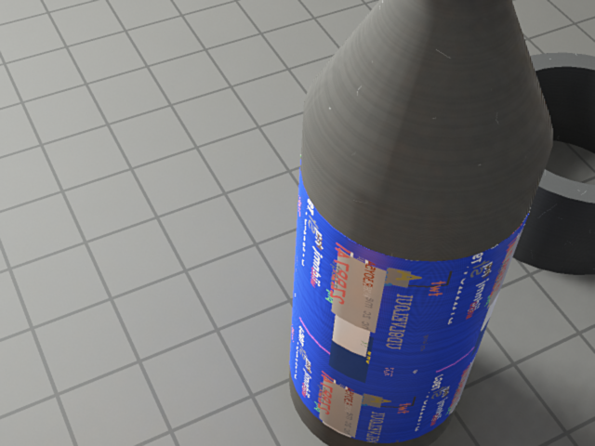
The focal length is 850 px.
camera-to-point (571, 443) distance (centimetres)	33.0
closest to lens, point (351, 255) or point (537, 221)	point (351, 255)
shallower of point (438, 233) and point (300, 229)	point (438, 233)
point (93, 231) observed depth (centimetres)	38.9
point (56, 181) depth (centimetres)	40.8
